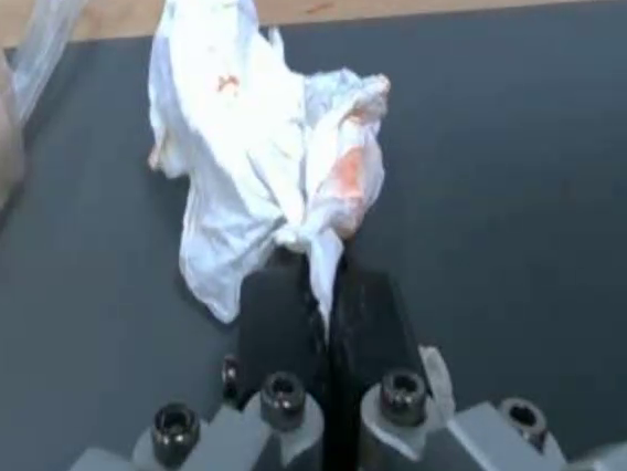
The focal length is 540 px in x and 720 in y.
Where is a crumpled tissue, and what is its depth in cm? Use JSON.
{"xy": [269, 147], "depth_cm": 12.8}
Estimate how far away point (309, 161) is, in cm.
12.7
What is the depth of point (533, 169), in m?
0.142
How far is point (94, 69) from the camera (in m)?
0.201
